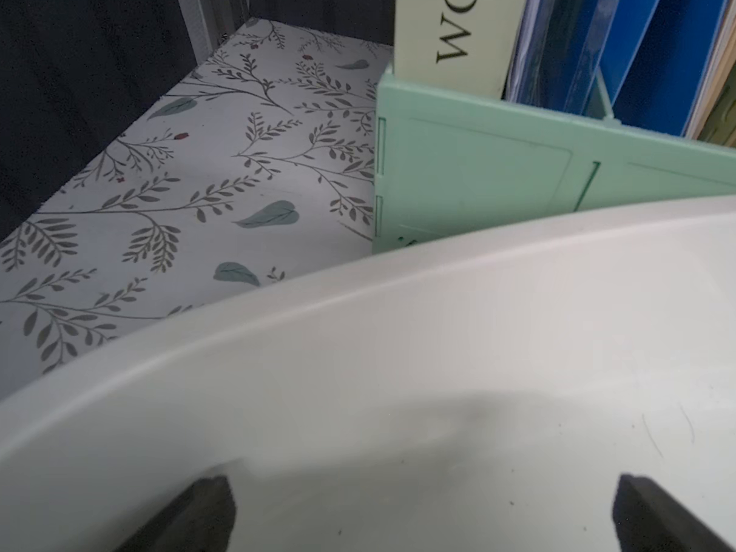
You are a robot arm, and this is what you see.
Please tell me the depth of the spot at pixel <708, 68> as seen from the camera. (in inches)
5.6 inches
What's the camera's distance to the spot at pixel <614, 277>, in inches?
4.2 inches
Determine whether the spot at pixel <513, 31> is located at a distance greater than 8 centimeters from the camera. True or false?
True
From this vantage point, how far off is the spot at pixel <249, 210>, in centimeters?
23.7 centimeters
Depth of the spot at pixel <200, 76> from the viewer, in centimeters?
32.3 centimeters
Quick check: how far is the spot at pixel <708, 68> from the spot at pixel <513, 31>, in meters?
0.086 meters
